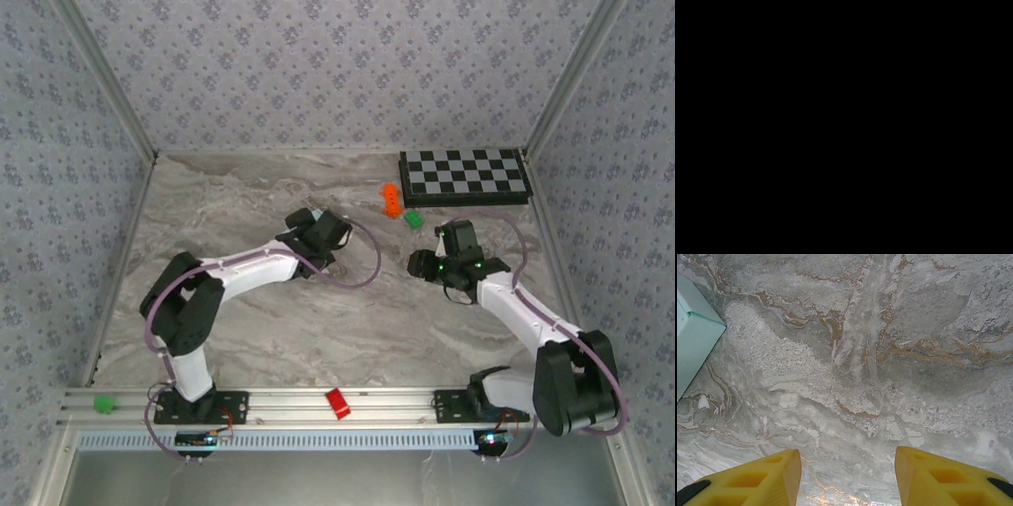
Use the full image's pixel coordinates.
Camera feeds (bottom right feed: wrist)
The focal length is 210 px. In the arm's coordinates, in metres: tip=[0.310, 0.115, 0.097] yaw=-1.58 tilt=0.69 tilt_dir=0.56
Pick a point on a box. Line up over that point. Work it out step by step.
Box: at (693, 333)
Where the gripper would land: (887, 434)
Gap right in the image ~ -0.205 m
Gap up in the image ~ 0.107 m
Image right, in the arm's axes = (cos(yaw), sin(yaw)) = (cos(-1.58), sin(-1.58)) = (-0.009, -1.000)
Image up, in the arm's axes = (-sin(yaw), cos(yaw)) = (1.000, -0.009)
Move = gap right * image right + gap up * image up = -0.205 * (-0.009, -1.000) + 0.107 * (1.000, -0.009) = (0.109, 0.204) m
Target = tip + move = (0.310, 0.115) + (0.109, 0.204) = (0.419, 0.319) m
Length of the move = sqrt(0.109**2 + 0.204**2) = 0.231 m
Lined up to begin with (within 0.02 m)? 0.231 >= 0.02, so no
